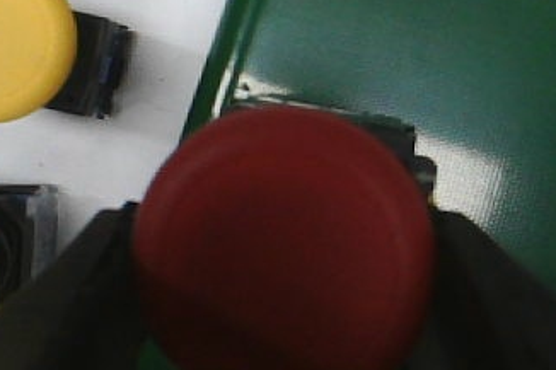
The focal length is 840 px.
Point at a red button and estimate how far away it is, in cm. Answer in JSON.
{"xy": [285, 244], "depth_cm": 10.4}
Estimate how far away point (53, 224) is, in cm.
26.7
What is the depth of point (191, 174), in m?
0.105
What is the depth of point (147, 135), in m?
0.271
